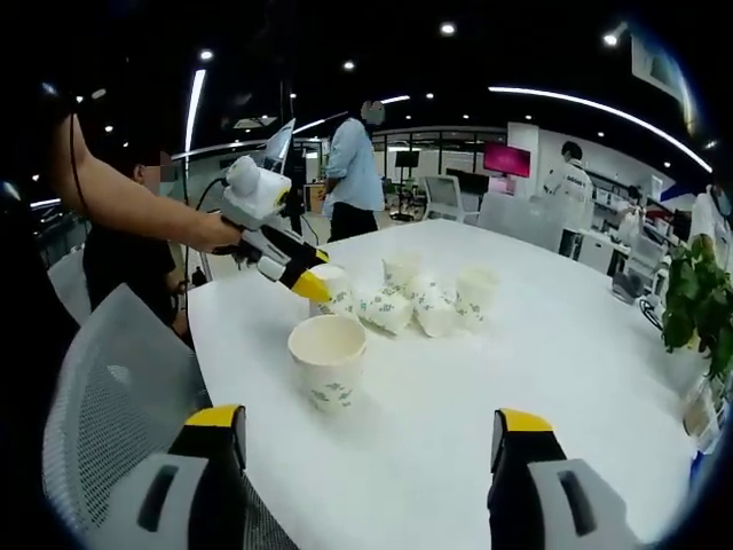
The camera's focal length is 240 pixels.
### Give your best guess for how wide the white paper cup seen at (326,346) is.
Around 2.3 inches.

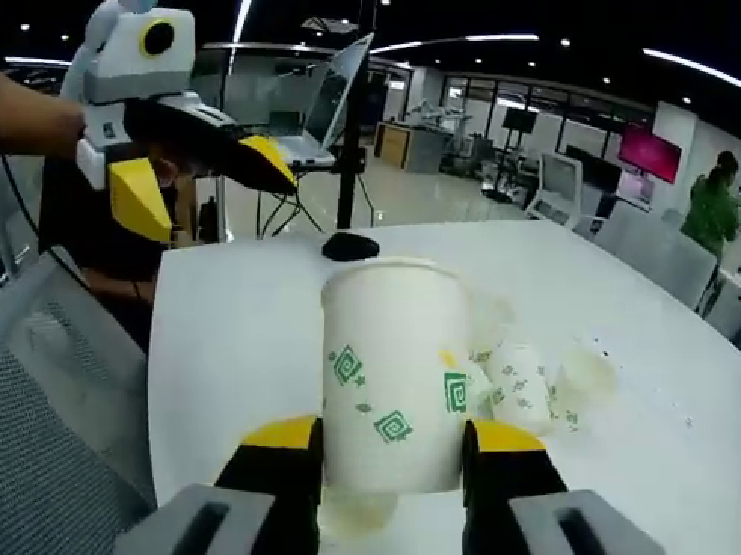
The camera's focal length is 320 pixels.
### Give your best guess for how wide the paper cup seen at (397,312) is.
Around 2.0 inches.

